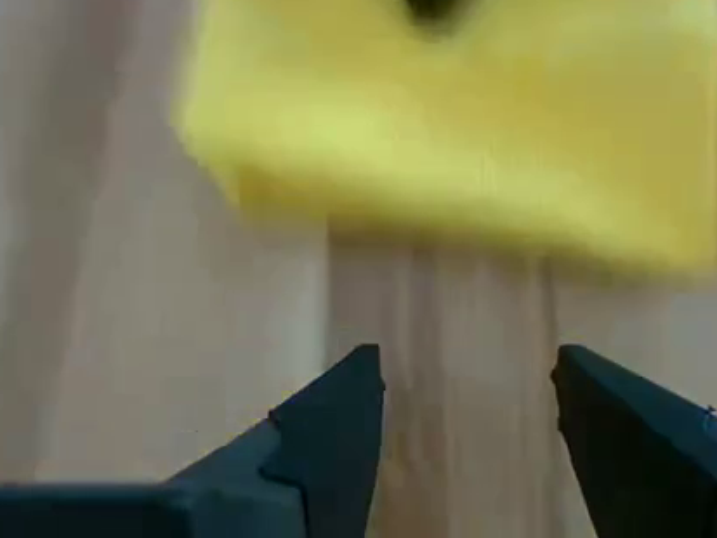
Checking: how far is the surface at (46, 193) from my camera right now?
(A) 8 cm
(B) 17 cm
B
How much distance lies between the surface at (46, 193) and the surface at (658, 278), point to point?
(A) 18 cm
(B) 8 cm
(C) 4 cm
A
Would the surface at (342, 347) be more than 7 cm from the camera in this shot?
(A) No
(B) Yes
B
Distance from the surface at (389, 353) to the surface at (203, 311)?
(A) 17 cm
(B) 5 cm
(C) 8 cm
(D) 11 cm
B
